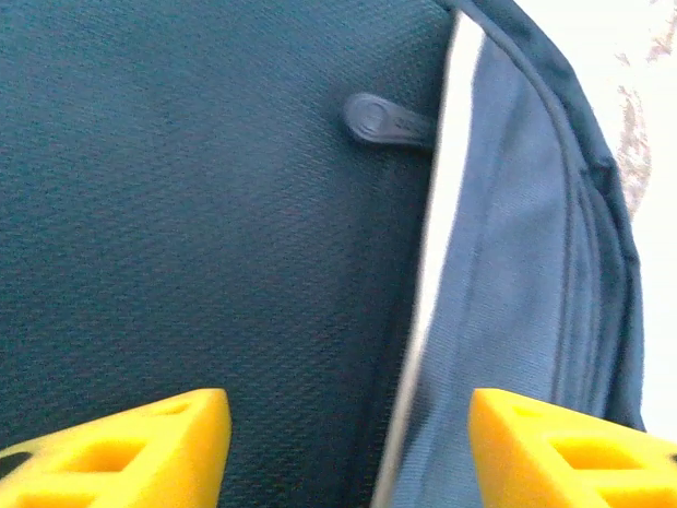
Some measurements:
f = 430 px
So how far away from us is the surface at (648, 319) in this picture in centimeters? Leave out the unit.
=> 28.7
So how far away from us is the surface at (291, 73) in this picture in centimeters? Leave out the unit.
=> 10.4
So how far away from us is the surface at (247, 412) in this picture in centimeters? Leave out the unit.
=> 9.1
So how far away from us is the surface at (444, 326) in this picture in centimeters? Leave out the unit.
=> 9.6
So how far away from us is the surface at (316, 8) in this picture in centimeters? Leave out the unit.
=> 10.9
So how far away from us is the surface at (349, 27) in this picture in centimeters? Leave out the unit.
=> 11.2
Find the depth of the surface at (536, 415). Give it in centimeters. Leave out the unit.
=> 7.6
